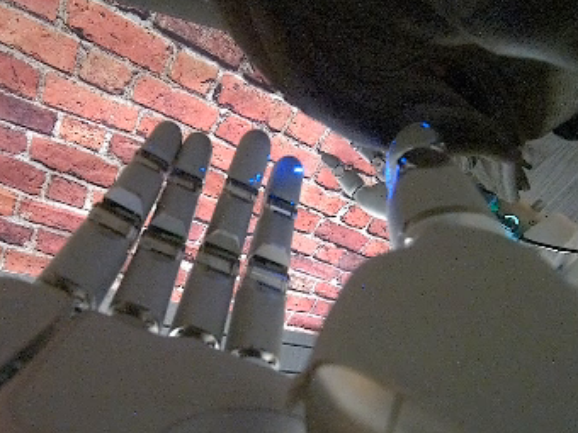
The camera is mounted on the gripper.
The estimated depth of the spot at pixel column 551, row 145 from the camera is 79 in.
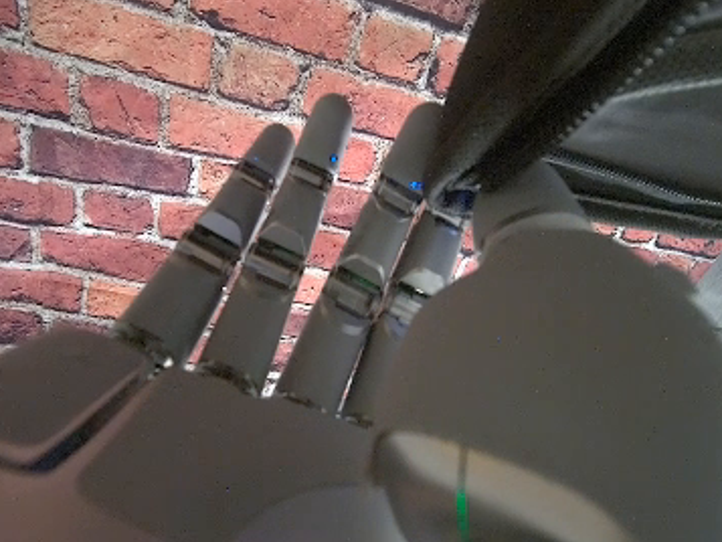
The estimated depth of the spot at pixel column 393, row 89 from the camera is 23 in.
